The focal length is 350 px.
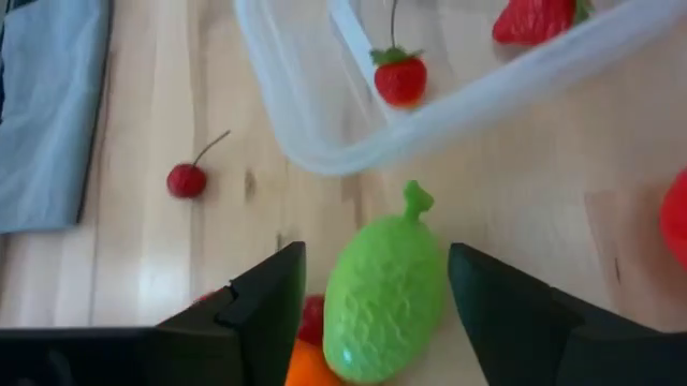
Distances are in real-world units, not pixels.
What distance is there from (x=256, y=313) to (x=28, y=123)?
379 mm

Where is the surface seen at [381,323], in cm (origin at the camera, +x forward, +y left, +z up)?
(12.4, -1.3, -4.5)

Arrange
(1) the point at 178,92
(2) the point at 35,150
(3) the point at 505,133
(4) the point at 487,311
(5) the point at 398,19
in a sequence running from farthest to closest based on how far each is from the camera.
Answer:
(2) the point at 35,150 > (1) the point at 178,92 > (5) the point at 398,19 > (3) the point at 505,133 > (4) the point at 487,311

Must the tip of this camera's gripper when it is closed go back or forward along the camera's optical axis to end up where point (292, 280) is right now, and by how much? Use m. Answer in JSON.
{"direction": "back", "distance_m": 0.022}

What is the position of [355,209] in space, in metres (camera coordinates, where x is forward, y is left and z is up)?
(0.186, -0.005, -0.007)

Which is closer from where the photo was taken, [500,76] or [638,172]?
[638,172]

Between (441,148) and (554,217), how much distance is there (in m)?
0.059

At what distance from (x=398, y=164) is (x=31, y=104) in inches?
13.97

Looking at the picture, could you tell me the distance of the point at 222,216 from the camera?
0.220 meters

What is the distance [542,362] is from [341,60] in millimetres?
189

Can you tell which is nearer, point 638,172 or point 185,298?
point 638,172

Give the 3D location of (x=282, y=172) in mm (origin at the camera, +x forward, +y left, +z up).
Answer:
(209, 38, 15)

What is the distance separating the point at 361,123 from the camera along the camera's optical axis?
19.6cm

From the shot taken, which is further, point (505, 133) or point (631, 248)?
point (505, 133)

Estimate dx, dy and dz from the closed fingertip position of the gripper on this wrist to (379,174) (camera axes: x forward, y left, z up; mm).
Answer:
(75, -7, 31)

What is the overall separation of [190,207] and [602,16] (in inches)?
9.89

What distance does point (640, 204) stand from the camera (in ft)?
0.457

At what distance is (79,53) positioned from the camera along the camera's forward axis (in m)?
0.306

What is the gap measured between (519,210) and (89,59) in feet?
1.170

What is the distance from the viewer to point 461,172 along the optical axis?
169 mm

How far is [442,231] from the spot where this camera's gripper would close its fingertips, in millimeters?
67

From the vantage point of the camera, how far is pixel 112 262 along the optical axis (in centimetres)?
24.9

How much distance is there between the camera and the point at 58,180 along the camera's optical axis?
0.889 ft

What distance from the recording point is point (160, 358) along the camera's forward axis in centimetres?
3.7

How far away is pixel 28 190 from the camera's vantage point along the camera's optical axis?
28.3cm

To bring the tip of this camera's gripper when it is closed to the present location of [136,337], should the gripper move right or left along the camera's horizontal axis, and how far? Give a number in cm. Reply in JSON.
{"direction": "left", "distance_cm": 3.1}

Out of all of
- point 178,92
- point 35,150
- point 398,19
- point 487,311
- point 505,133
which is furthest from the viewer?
point 35,150
